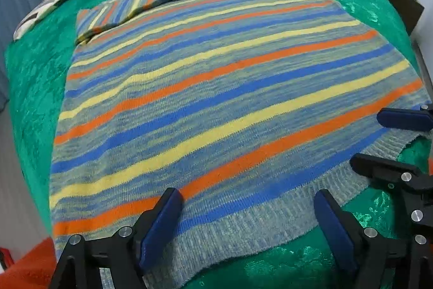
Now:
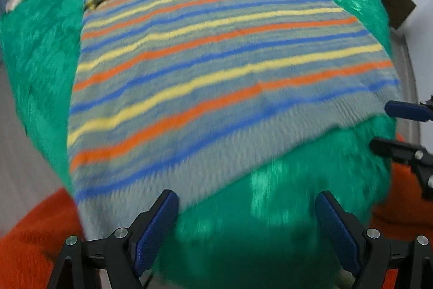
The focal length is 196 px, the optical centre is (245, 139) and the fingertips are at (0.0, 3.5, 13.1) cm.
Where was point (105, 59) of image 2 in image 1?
[87, 105]
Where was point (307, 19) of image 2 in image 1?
[321, 38]
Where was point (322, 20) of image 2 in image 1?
[338, 37]
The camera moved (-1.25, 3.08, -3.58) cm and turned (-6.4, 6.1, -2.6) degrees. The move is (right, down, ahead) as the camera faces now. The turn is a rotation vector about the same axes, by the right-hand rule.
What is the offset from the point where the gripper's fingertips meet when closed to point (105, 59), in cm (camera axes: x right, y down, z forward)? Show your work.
Same point in image 1: (87, 105)
Lens distortion: too large to triangulate
Depth ≈ 15.1 cm
Right of the camera ≈ -14.5 cm
Down from the camera ≈ -8.3 cm
Offset = (right, down, depth) - fingertips = (-14.5, -8.3, 15.1) - (0.0, 3.5, 13.1) = (-14.5, -11.8, 2.0) cm
Would closing now pinch that exact spot? no
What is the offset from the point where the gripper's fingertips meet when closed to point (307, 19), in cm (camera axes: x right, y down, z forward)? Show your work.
Same point in image 1: (321, 38)
Lens distortion: too large to triangulate
Depth ≈ 20.6 cm
Right of the camera ≈ 7.9 cm
Down from the camera ≈ -15.2 cm
Offset = (right, down, depth) - fingertips = (7.9, -15.2, 20.6) - (0.0, 3.5, 13.1) = (7.9, -18.7, 7.5) cm
Would closing now pinch that exact spot? no
